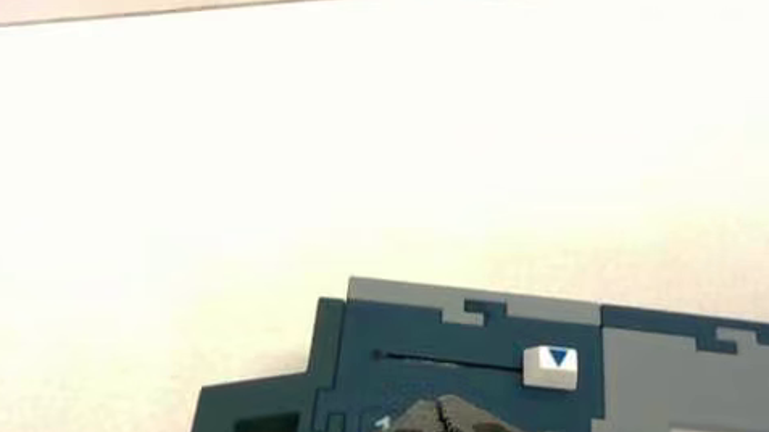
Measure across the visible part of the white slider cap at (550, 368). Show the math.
Real span ≈ 1.9 cm
Opposite edges: (523, 368), (577, 368)
Span in the image = 577 − 523 = 54 px
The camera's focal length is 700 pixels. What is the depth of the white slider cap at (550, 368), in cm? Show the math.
Depth = focal length × real span / span in the image = 700 × 1.9 / 54 = 24.6 cm
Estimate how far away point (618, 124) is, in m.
0.43
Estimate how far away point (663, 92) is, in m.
0.44
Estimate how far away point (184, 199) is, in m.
0.39
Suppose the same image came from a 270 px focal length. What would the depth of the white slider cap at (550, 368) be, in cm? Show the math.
Depth = focal length × real span / span in the image = 270 × 1.9 / 54 = 9.5 cm
